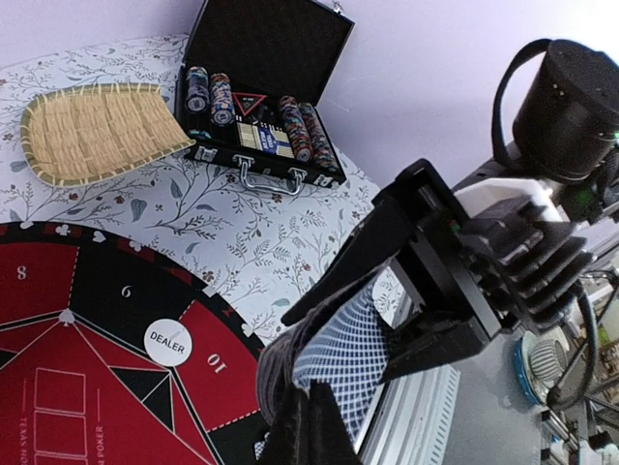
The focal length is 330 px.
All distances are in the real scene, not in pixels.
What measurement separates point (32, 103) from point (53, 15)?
19.1 centimetres

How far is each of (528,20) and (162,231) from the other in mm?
714

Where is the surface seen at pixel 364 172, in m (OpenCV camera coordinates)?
(0.135, -0.130, 0.760)

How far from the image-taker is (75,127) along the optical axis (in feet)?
1.101

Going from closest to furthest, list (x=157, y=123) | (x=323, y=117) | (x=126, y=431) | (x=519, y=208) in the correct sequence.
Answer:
(x=519, y=208) < (x=126, y=431) < (x=157, y=123) < (x=323, y=117)

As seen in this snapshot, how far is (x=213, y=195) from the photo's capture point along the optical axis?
424mm

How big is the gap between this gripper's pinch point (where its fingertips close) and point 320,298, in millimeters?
54

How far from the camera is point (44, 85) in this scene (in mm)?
344

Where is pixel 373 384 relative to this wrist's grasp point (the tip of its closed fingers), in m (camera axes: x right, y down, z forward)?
(0.027, 0.013, 0.031)

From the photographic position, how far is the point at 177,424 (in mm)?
243

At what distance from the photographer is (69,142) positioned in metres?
0.323

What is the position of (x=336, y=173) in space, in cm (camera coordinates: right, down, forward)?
(5.0, -9.3, 55.7)

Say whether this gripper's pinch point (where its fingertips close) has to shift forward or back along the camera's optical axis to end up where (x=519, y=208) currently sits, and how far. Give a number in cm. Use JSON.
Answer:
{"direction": "back", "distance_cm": 1.8}

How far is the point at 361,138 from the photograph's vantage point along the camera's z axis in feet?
2.373

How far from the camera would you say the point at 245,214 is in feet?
1.430

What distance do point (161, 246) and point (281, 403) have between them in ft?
0.995

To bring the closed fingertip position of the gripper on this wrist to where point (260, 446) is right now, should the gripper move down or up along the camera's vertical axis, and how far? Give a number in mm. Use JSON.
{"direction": "down", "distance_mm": 157}

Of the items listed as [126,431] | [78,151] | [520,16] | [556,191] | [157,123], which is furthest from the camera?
[520,16]

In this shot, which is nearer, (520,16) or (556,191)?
(556,191)

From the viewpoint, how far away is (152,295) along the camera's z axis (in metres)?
0.301

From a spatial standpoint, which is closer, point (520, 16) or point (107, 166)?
point (107, 166)

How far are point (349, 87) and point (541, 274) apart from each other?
2.264ft

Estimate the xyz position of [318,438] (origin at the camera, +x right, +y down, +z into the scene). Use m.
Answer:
(0.003, 0.047, 0.063)

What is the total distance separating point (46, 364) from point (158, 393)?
104 millimetres

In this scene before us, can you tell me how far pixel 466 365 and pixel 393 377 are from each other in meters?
0.486

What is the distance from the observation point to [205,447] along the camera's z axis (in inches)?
9.57

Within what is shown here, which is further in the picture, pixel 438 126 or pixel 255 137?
pixel 438 126
